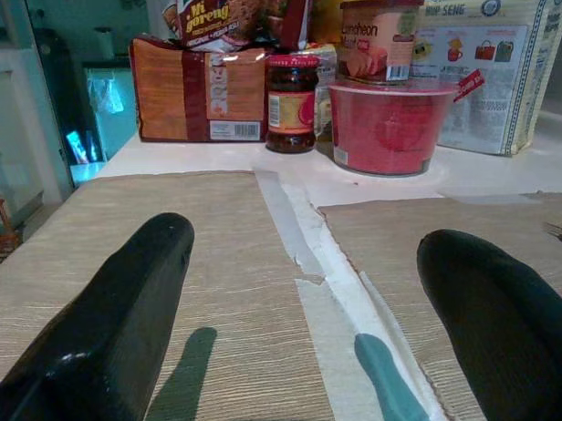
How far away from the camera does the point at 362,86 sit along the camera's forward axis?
0.37 m

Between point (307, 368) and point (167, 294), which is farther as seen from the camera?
point (307, 368)

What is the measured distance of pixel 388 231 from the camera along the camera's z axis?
26.3cm

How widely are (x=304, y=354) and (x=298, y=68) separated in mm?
328

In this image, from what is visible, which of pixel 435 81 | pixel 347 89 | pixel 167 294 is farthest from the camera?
pixel 435 81

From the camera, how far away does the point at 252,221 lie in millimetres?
275

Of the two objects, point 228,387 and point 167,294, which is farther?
point 228,387

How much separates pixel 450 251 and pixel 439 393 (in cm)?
8.7

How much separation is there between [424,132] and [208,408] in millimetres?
306

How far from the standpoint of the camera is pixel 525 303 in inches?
2.59

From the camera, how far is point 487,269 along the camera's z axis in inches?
3.00

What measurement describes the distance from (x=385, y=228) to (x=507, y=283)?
20.0 cm

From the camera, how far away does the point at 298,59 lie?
400 millimetres

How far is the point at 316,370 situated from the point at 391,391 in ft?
0.10

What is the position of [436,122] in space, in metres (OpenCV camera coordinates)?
(0.149, -0.084, 0.352)

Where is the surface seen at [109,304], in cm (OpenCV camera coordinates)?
(-2.9, 1.6, 6.2)

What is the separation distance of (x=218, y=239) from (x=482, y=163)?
321 millimetres

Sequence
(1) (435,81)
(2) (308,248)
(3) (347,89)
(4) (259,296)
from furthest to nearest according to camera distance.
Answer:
(1) (435,81), (3) (347,89), (2) (308,248), (4) (259,296)

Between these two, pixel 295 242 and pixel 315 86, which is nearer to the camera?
pixel 295 242

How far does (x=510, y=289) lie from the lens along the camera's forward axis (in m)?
0.07

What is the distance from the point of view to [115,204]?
29.8 centimetres

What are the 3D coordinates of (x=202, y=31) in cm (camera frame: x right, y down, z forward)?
(-9.1, -20.7, 42.5)

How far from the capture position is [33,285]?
20.2 cm
